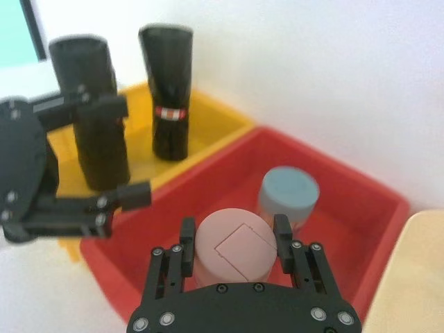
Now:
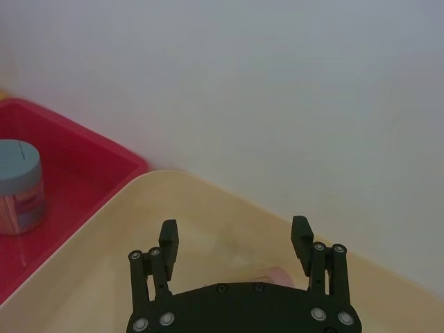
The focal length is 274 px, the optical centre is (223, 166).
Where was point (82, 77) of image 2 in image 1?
[340, 112]
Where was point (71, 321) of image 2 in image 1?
out of view
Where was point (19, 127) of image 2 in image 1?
[265, 158]
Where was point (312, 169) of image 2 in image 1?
out of view
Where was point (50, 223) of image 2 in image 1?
hidden
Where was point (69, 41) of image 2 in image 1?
[338, 78]
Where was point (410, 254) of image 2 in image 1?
out of view
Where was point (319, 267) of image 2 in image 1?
on the gripper
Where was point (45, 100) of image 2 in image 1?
[288, 132]
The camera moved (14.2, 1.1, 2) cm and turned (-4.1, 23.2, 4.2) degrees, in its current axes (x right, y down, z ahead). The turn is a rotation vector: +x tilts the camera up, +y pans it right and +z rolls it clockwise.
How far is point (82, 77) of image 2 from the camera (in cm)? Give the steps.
In image 1: (340, 112)
Lens distortion: small
Corrected for the turn = (340, 112) rotated by (4.1, -23.2, -4.2) degrees = (219, 92)
Disparity in x = 219 - 82 = 137 px
Pixels from centre = 219 - 223 = -4 px
Depth = (focal length × move right - pixels from centre × move ahead) / disparity = (274 × 14.2 - (-4) × 2) / 137 = (3890.8 - (-8)) / 137 = 3898.8 / 137 = 28.5 cm
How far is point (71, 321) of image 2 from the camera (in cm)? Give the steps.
In image 1: out of view, so can't triangulate
Estimated depth ≈ 21.8 cm
